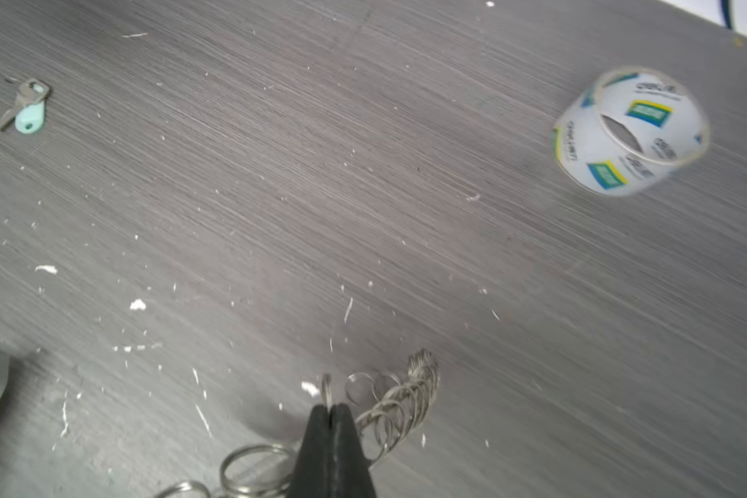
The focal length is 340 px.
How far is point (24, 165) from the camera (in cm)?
27.6
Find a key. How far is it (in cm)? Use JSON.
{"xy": [33, 90], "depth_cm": 29.8}
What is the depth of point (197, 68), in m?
0.311
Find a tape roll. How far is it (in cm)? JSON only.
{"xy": [633, 129], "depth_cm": 29.9}
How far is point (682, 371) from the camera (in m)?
0.245
